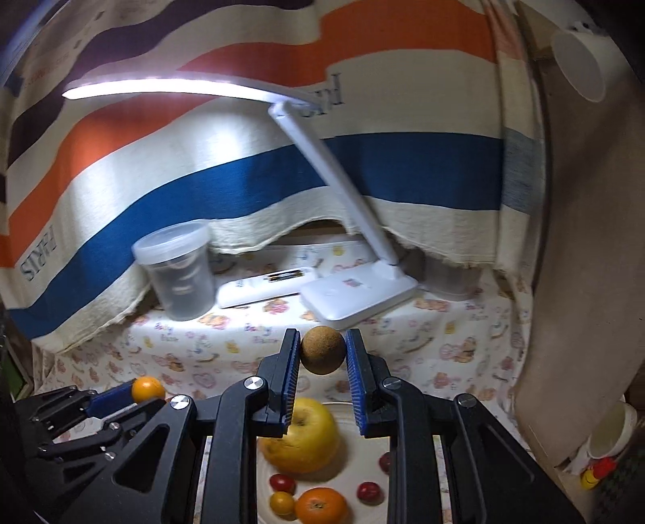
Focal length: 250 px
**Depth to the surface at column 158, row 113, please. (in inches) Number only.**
8.3

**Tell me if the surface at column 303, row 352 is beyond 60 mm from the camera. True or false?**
true

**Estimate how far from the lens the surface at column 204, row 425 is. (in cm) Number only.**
6.3

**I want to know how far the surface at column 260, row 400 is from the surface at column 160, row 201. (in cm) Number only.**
31.8

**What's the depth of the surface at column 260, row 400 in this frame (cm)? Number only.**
7.4

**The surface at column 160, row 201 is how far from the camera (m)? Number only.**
0.276

